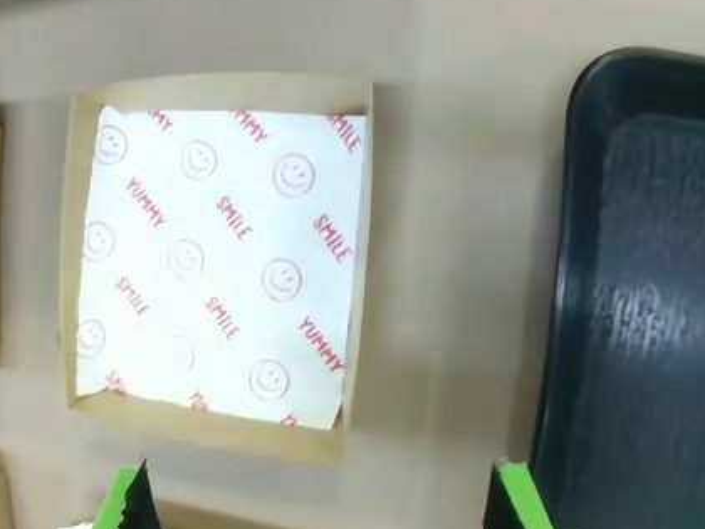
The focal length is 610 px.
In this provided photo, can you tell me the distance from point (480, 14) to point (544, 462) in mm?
179

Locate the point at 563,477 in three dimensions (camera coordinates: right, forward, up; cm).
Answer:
(8.8, 22.9, -8.6)

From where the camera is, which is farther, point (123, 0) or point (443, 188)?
point (123, 0)

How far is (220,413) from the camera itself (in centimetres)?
26.6

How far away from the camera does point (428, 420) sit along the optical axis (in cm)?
24.6

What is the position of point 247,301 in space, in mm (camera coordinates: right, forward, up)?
(-45, 260, -16)

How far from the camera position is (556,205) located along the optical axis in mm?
231

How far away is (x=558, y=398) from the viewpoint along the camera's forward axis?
213mm

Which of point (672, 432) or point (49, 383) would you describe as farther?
point (49, 383)

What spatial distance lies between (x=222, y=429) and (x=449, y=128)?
161 millimetres

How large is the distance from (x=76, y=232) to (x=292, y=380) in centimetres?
12.1

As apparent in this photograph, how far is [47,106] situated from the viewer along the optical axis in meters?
0.277

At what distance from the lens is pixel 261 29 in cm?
25.2

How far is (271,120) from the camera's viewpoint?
0.826 feet

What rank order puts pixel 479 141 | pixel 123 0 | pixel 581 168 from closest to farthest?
pixel 581 168, pixel 479 141, pixel 123 0

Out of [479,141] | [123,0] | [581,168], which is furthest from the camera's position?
[123,0]

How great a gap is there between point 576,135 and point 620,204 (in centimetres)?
4.0

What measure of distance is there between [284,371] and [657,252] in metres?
0.163

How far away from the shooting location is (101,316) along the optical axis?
0.892 feet

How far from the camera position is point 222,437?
0.254m

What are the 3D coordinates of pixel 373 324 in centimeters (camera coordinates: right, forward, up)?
(0.9, 24.9, -2.5)

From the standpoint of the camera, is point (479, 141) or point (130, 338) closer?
point (479, 141)

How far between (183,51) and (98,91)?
4.4cm
